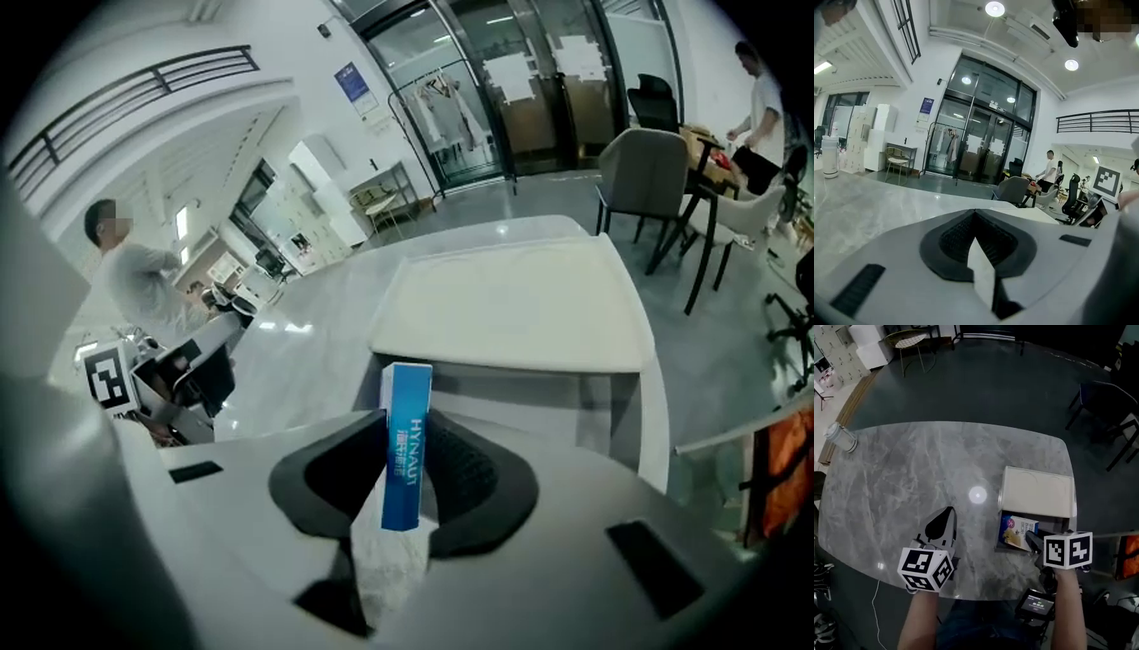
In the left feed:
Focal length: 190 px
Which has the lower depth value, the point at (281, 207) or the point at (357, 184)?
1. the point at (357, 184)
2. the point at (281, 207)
1

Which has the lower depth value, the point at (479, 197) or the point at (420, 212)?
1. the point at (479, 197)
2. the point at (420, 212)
1

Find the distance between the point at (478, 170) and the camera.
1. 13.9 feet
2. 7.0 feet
2

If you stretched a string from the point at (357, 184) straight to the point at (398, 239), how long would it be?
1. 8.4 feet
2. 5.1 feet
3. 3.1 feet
3

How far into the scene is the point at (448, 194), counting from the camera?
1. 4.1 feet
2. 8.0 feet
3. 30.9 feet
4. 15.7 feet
2

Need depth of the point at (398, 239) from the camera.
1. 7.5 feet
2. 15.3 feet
1

